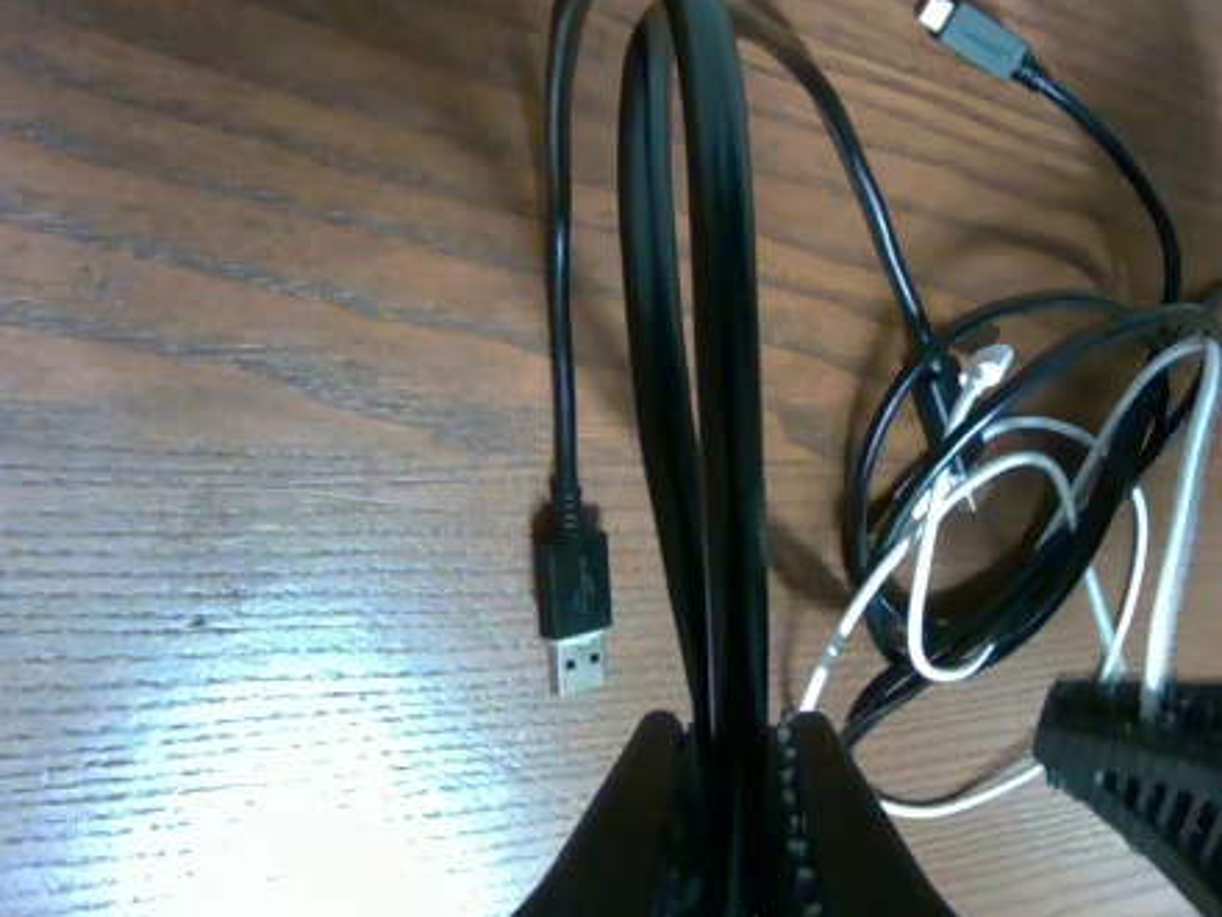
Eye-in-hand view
The black plug near <576, 546> is roughly 0.6 in across.
